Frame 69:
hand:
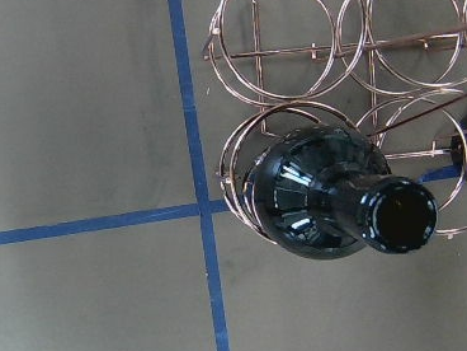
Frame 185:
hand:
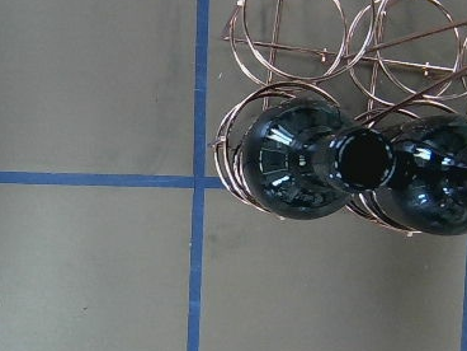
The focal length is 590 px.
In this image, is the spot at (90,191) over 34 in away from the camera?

No.

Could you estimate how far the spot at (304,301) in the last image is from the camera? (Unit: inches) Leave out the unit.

19.8

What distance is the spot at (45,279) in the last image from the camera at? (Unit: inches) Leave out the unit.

18.9

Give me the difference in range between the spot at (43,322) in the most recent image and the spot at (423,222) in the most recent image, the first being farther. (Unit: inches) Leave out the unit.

6.4

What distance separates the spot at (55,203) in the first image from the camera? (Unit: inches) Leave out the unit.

17.6

